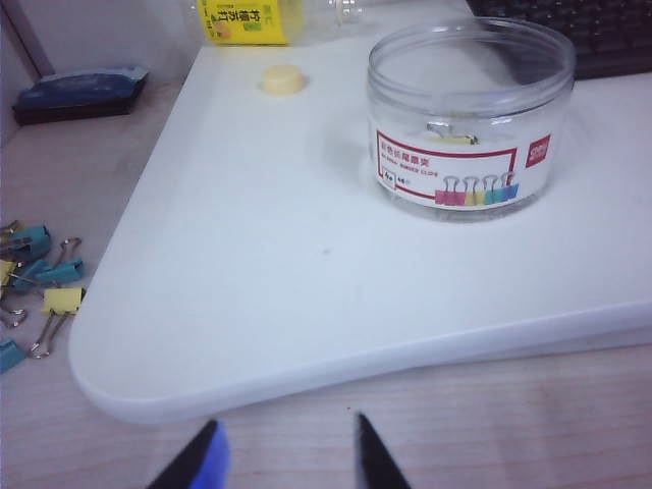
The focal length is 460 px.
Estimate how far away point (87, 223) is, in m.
0.363
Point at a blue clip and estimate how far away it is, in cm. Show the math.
Location: (37, 249)
Edge pixels: (26, 229), (34, 259)
Size in pixels = √((34 − 26)² + (259 − 229)²) = 31 px
Actual size ≈ 2.3 cm
Depth = focal length × actual size ÷ size in pixels = 460 × 2.3 ÷ 31 = 34.1 cm
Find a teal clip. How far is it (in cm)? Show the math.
Location: (12, 356)
Edge pixels: (13, 340), (13, 367)
Size in pixels = 367 − 340 = 27 px
Actual size ≈ 1.5 cm
Depth = focal length × actual size ÷ size in pixels = 460 × 1.5 ÷ 27 = 25.6 cm
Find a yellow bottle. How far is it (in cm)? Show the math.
Location: (236, 20)
Edge pixels: (202, 22), (352, 22)
Size in pixels = 352 − 202 = 150 px
Actual size ≈ 14.6 cm
Depth = focal length × actual size ÷ size in pixels = 460 × 14.6 ÷ 150 = 44.8 cm
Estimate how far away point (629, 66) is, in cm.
32.3
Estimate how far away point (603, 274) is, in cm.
19.8
